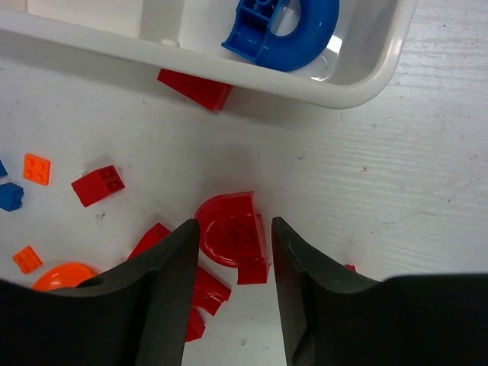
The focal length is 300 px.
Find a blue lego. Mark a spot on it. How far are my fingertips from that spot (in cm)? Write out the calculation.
Where the fingertips would meet: pixel (234, 224), depth ≈ 14.9 cm
Blue lego: pixel (11, 192), depth ≈ 18.9 cm
Forward = object depth - fingertip depth = 18.9 - 14.9 = 4.0 cm
Right of the fingertips ≈ -14.4 cm
Down from the fingertips ≈ -1.5 cm
Straight-line distance = √(forward² + right² + down²) = √(4.0² + (-14.4)² + (-1.5)²) = 15.0 cm
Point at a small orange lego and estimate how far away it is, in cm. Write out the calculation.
Pixel: (36, 167)
Edge pixels: (35, 182), (38, 157)
Apparent size = √((38 - 35)² + (182 - 157)²) = 25 px
Real size ≈ 1.6 cm
Distance = focal length × real size / apparent size = 300 × 1.6 / 25 = 19.2 cm
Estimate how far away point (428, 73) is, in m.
0.14
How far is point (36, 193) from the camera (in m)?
0.19
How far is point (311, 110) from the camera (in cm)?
15.1
